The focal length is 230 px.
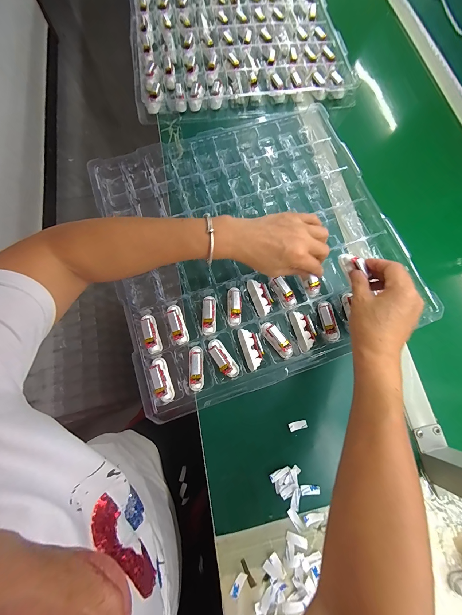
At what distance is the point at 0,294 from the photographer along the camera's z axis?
206 mm

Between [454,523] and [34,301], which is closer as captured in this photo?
[34,301]

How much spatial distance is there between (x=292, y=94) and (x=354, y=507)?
675 mm

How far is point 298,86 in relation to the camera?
48.2 cm

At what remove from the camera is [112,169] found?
0.437 meters

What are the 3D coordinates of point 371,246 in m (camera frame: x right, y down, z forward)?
(0.251, -0.110, 0.414)

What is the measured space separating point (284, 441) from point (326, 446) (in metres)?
0.058

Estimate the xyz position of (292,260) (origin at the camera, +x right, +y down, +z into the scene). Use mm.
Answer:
(78, -60, 291)

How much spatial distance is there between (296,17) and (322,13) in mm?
62

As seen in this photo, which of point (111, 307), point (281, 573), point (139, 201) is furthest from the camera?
point (111, 307)

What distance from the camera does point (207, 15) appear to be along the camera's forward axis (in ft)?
1.785

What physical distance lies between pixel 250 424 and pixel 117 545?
8.06 inches

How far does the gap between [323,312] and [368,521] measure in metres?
0.237

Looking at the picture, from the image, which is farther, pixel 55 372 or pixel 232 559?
pixel 55 372

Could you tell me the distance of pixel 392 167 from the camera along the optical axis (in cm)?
107.4

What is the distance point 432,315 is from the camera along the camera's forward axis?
1.144 ft

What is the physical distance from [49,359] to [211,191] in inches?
24.40

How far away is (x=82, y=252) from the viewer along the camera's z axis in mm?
255

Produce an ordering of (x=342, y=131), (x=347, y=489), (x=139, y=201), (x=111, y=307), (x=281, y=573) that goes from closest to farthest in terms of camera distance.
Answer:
1. (x=347, y=489)
2. (x=281, y=573)
3. (x=139, y=201)
4. (x=111, y=307)
5. (x=342, y=131)

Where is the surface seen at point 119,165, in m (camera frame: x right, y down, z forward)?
(-0.202, -0.258, 0.419)

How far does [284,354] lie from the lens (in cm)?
35.3

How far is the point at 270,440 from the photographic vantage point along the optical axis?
13.71 inches

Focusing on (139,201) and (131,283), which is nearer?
(131,283)
